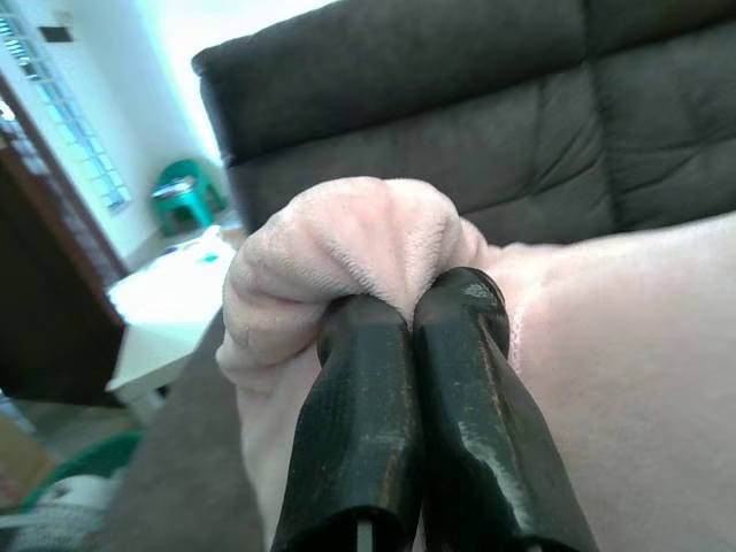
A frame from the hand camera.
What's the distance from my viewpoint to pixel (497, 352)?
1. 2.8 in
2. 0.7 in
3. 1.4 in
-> 1. 2.8 in
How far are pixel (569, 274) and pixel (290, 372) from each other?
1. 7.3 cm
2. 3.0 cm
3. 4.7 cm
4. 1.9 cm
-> 1. 7.3 cm
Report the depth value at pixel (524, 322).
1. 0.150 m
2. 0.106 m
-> 2. 0.106 m
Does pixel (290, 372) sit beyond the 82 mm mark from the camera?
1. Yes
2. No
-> 1. Yes
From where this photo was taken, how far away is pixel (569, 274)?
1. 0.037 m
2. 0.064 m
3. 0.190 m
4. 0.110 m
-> 4. 0.110 m
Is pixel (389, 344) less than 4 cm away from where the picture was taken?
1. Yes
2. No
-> 2. No
